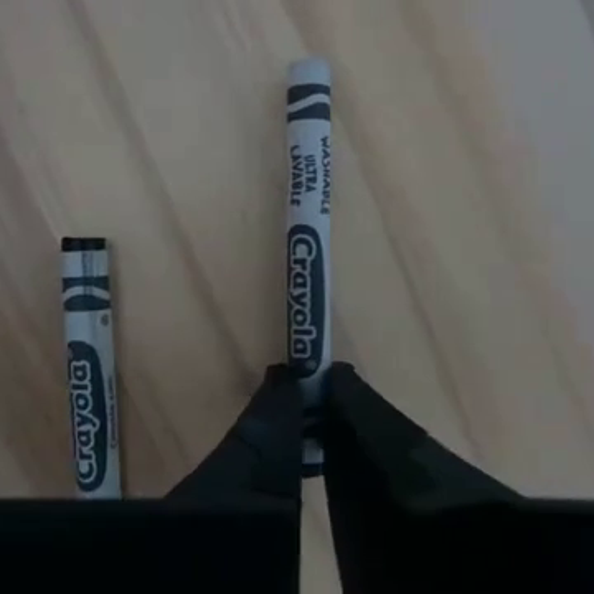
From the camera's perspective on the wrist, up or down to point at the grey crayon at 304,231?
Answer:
Up
